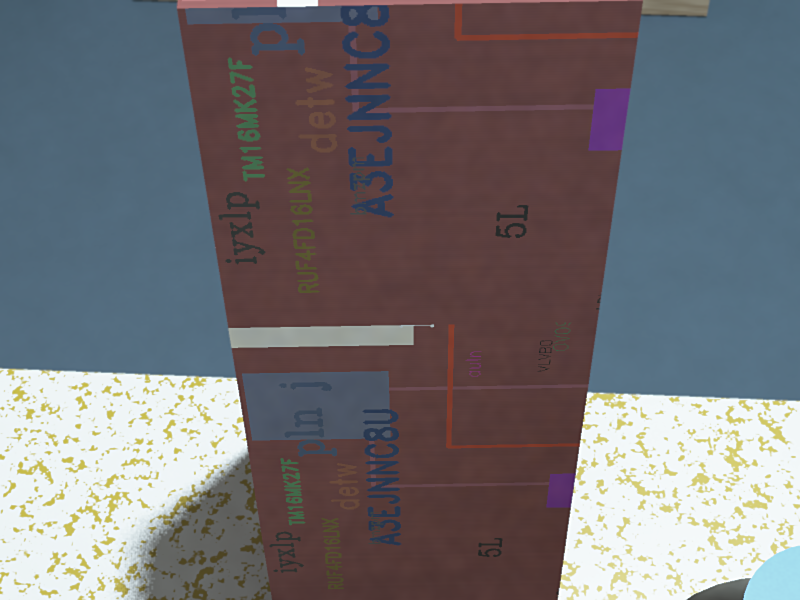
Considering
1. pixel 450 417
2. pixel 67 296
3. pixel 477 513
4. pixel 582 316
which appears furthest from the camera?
pixel 67 296

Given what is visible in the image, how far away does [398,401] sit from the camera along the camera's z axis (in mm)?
295

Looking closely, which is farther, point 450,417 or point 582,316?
point 450,417

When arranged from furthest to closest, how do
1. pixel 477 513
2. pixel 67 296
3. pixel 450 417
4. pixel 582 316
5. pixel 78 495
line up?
pixel 67 296 > pixel 78 495 > pixel 477 513 > pixel 450 417 > pixel 582 316

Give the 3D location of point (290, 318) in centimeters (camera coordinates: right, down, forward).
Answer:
(-2.0, 0.3, 27.4)

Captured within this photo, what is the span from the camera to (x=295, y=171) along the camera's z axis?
0.804 feet

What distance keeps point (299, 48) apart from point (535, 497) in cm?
13.5

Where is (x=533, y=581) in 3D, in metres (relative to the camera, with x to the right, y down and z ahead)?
(0.032, 0.067, 0.351)

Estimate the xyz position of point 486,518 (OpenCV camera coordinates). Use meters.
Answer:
(0.019, 0.049, 0.329)

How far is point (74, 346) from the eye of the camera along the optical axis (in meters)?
1.648

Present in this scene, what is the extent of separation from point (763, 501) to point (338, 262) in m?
0.187

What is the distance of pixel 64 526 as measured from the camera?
39.9 cm

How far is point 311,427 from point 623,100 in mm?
104

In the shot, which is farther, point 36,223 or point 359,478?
point 36,223

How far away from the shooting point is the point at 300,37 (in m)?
0.223

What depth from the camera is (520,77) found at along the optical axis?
0.754 feet

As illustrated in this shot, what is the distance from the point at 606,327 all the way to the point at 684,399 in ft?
4.075

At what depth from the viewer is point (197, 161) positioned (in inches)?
72.26

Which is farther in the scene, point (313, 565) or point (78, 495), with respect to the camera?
point (78, 495)

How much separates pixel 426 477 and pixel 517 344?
49 millimetres

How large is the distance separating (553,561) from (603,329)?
1.325 m

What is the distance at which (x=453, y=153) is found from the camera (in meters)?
0.242

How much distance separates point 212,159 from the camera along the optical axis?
9.56 inches
